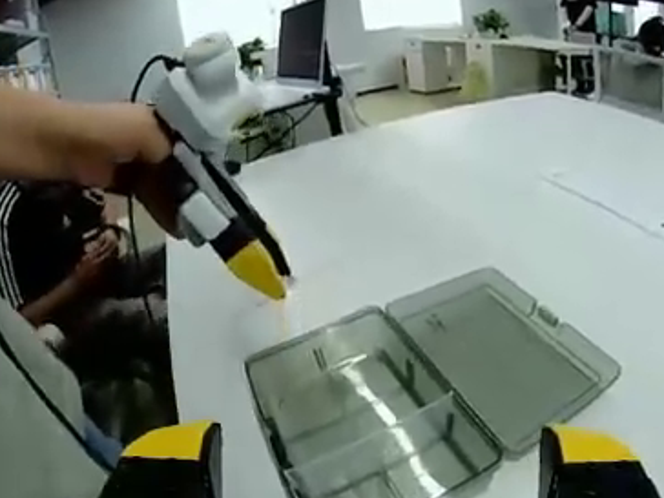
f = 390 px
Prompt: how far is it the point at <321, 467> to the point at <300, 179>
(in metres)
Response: 0.56 meters

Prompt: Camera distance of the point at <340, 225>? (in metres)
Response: 0.52 meters

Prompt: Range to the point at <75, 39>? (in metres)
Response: 3.07 meters

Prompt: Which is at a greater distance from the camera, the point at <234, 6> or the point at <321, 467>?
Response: The point at <234, 6>

